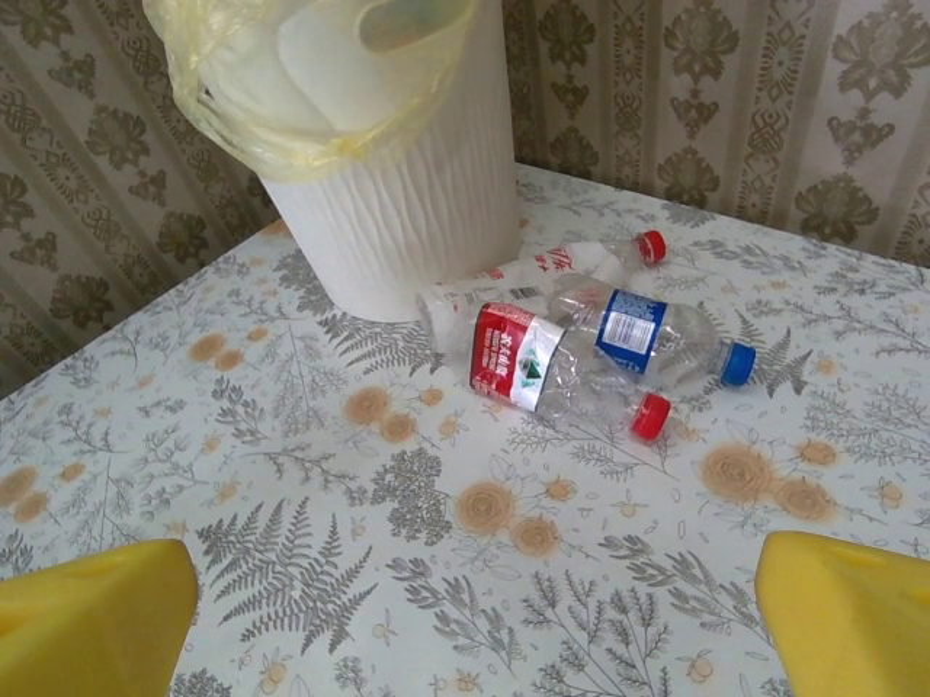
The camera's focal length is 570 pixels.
<question>After a vertical flip (top swapped with bottom), which half of the image would the bottle at (666, 341) be in, left or right? Format: JSON</question>
<answer>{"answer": "right"}</answer>
<question>To back away from the red cap at (650, 420), should the gripper move toward the right or left side of the image? Format: JSON</question>
<answer>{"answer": "left"}</answer>
<question>Which direction, right or left, would a camera pan that heads away from the bottle at (666, 341)? Format: JSON</question>
<answer>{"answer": "left"}</answer>
